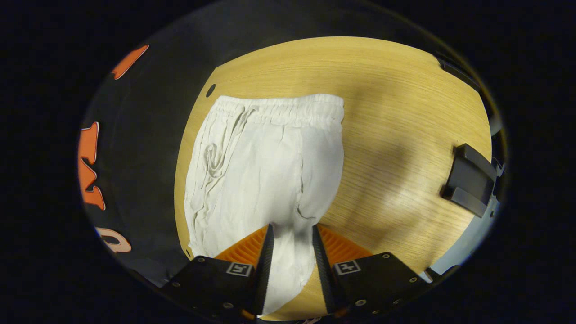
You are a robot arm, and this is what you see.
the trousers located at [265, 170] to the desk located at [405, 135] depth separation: 7.3cm
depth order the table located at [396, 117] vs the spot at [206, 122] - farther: The spot at [206, 122]
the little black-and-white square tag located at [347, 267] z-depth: 5.3cm
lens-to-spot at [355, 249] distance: 7.8cm
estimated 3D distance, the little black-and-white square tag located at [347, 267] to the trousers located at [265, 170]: 14.1cm
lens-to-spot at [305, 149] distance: 14.6cm
